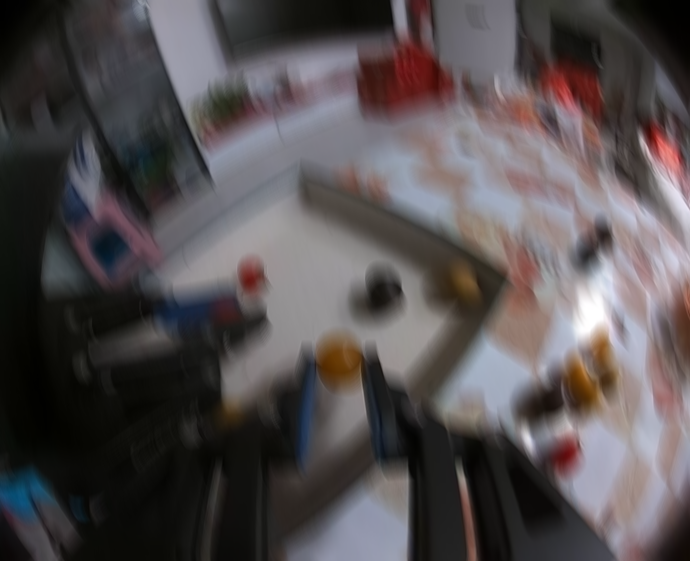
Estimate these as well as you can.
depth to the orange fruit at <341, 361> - 11.4 cm
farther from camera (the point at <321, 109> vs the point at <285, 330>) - The point at <321, 109>
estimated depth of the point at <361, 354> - 11.8 cm
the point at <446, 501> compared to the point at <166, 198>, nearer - The point at <446, 501>
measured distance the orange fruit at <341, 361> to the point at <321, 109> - 211.9 cm
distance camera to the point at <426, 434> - 6.7 cm
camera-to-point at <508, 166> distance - 27.4 cm
